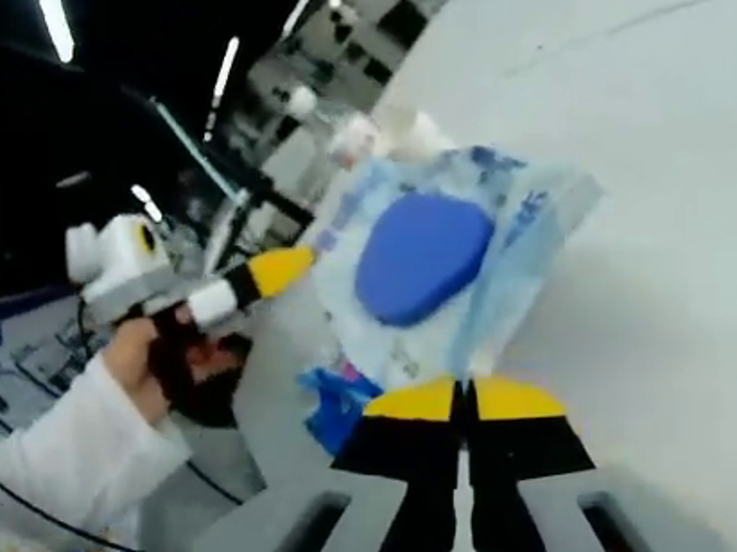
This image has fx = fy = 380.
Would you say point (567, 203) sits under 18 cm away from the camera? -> yes
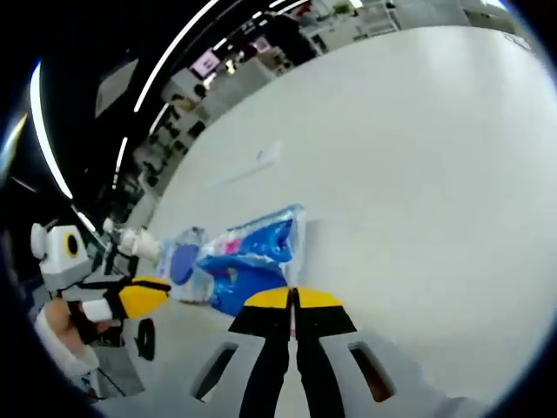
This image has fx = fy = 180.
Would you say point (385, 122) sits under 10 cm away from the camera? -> no
